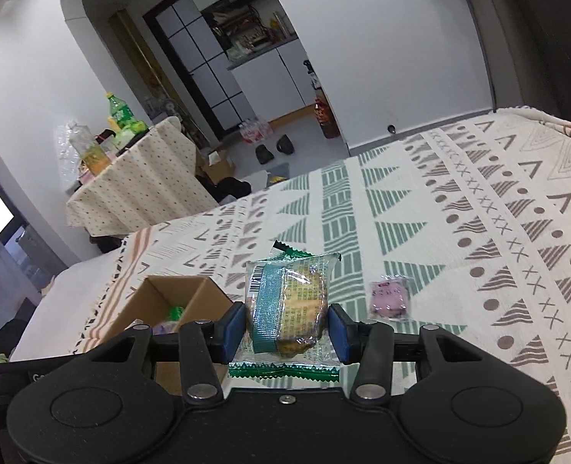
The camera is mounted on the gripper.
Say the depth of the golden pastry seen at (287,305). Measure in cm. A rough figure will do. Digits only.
13
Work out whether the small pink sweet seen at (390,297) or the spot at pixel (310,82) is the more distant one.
spot at pixel (310,82)
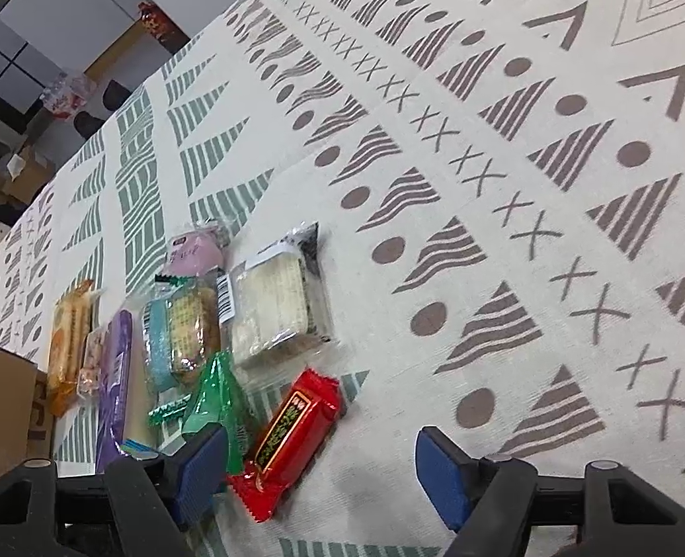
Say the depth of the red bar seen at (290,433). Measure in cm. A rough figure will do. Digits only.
20
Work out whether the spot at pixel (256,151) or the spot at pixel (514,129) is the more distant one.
spot at pixel (256,151)
